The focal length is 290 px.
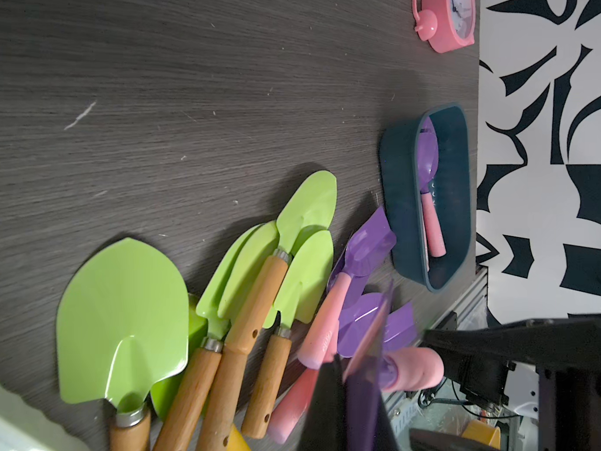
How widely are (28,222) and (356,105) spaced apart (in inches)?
11.89

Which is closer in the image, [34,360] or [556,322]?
[556,322]

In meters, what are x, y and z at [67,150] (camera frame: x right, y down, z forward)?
(-0.137, -0.042, 0.194)

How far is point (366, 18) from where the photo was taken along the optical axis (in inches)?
13.29

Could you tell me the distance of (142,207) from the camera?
22.2 centimetres

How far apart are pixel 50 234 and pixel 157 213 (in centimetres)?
5.6

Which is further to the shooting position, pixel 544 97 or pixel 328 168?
pixel 544 97

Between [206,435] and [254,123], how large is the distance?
9.22 inches

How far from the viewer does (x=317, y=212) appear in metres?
0.322

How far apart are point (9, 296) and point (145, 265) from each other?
65mm

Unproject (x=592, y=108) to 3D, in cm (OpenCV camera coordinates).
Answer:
(57.4, -21.6, 49.6)

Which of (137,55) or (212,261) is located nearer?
(137,55)

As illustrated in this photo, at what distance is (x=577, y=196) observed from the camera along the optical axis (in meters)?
0.546

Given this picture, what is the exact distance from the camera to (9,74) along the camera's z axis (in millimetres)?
176

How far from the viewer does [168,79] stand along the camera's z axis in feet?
0.725

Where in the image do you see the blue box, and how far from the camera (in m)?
(400, 199), 0.366 m

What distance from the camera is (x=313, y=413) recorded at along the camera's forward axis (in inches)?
2.84

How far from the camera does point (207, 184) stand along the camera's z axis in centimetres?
24.7
